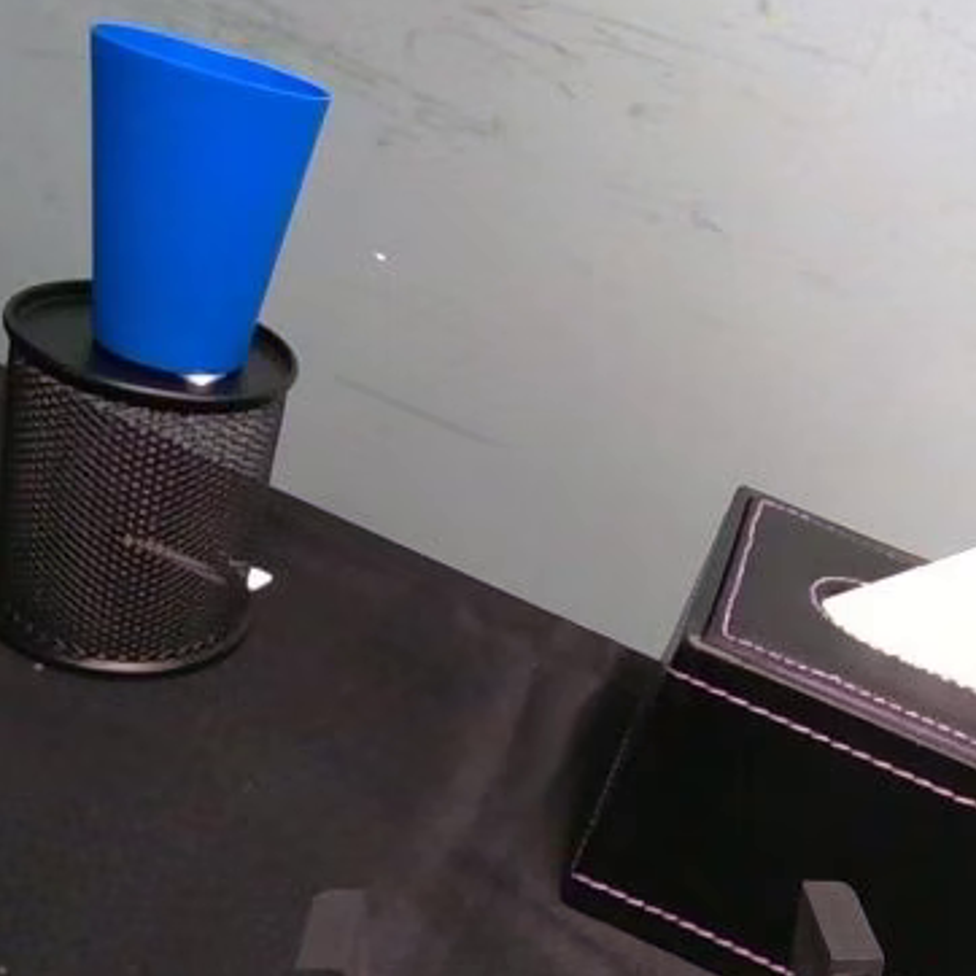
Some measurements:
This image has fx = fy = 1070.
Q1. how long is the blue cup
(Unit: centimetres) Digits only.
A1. 9.4

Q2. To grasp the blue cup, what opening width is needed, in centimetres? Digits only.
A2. 5.0

